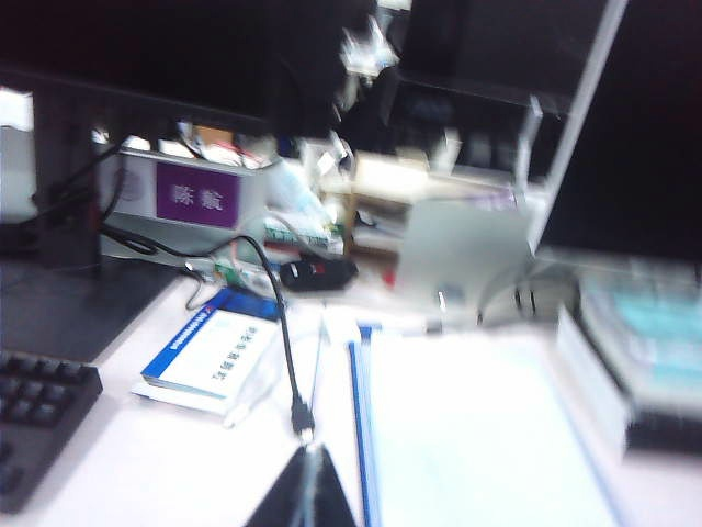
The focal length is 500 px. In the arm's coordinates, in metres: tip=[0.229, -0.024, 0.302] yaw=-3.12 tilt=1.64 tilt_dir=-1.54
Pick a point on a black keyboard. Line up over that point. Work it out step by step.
Black keyboard: at (38, 423)
Where the gripper would land: below the image
Error right in the image ≈ -0.232 m
Error up in the image ≈ 0.245 m
Image right, in the arm's axes = (cos(yaw), sin(yaw)) = (cos(-3.12), sin(-3.12)) = (-1.000, -0.022)
Image up, in the arm's axes = (-sin(yaw), cos(yaw)) = (0.022, -1.000)
Move = error right × image right + error up × image up = -0.232 × (-1.000, -0.022) + 0.245 × (0.022, -1.000) = (0.237, -0.240) m
Goal = tip + move = (0.229, -0.024) + (0.237, -0.240) = (0.466, -0.264) m
Distance to move = √(0.237² + (-0.240)²) = 0.337 m
Lined up before the move (within 0.02 m)? 0.337 ≥ 0.02, so no
